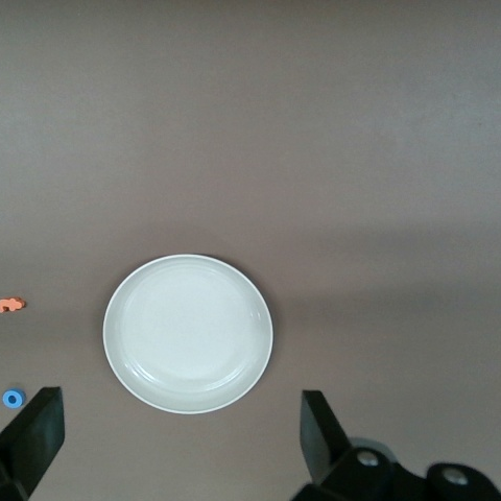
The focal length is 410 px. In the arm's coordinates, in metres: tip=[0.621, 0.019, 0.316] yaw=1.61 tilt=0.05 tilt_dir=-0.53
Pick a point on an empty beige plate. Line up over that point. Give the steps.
Empty beige plate: pixel (188, 334)
Going straight down, the gripper lands at: (208, 261)
Offset right in the image ≈ -0.027 m
Offset up in the image ≈ -0.093 m
Image right, in the arm's axes = (cos(yaw), sin(yaw)) = (cos(1.61), sin(1.61)) = (-0.039, 0.999)
Image up, in the arm's axes = (-sin(yaw), cos(yaw)) = (-0.999, -0.039)
Move = offset right × image right + offset up × image up = -0.027 × (-0.039, 0.999) + (-0.093) × (-0.999, -0.039) = (0.094, -0.023) m
Goal = tip + move = (0.621, 0.019) + (0.094, -0.023) = (0.715, -0.004) m
Distance to move = √(0.094² + (-0.023)²) = 0.097 m
Lined up already (within 0.02 m)? 0.097 ≥ 0.02, so no
